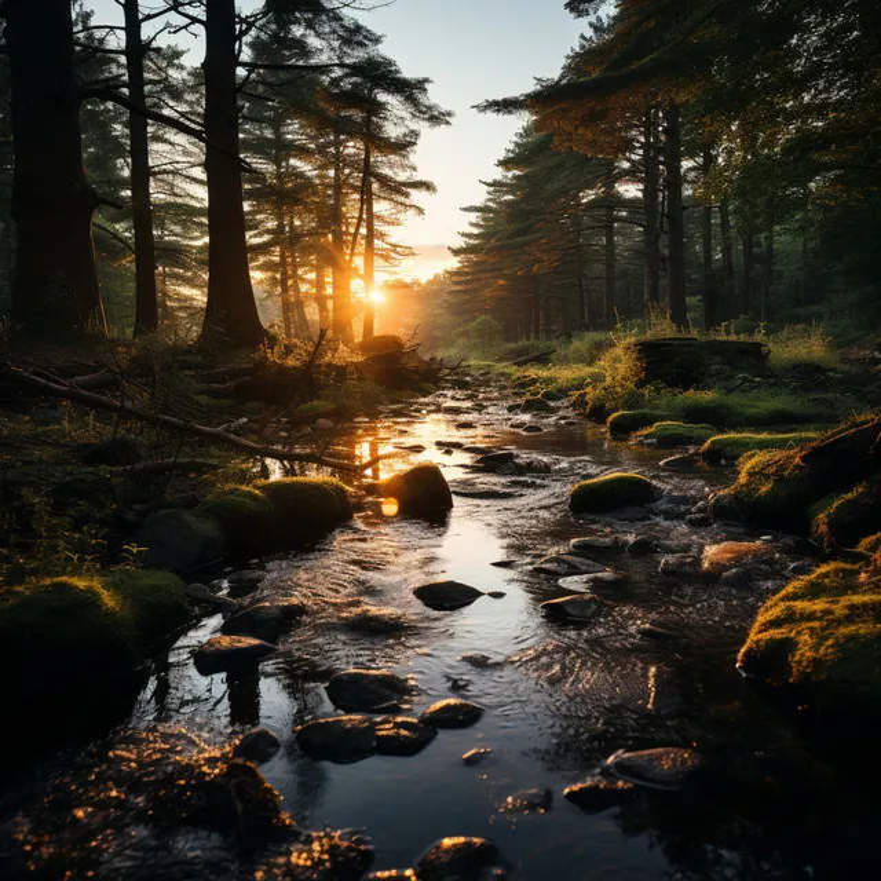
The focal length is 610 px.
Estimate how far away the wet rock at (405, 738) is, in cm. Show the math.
Endpoints: (374, 734), (436, 734)
True size ≈ 24.2 cm
Apparent size = 436 - 374 = 62 px
Distance from the camera = focal length × true size / apparent size = 610 × 24.2 / 62 = 238.1 cm
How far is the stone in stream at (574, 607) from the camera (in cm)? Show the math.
Endpoints: (540, 608), (600, 605)
True size ≈ 35.2 cm
Apparent size = √((600 - 540)² + (608 - 605)²) = 60 px
Distance from the camera = focal length × true size / apparent size = 610 × 35.2 / 60 = 357.9 cm
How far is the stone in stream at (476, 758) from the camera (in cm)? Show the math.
Endpoints: (462, 763), (491, 750)
True size ≈ 12.0 cm
Apparent size = √((491 - 462)² + (763 - 750)²) = 32 px
Distance from the camera = focal length × true size / apparent size = 610 × 12.0 / 32 = 228.8 cm
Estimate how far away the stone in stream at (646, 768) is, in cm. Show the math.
Endpoints: (602, 767), (700, 767)
True size ≈ 34.9 cm
Apparent size = 700 - 602 = 98 px
Distance from the camera = focal length × true size / apparent size = 610 × 34.9 / 98 = 217.2 cm
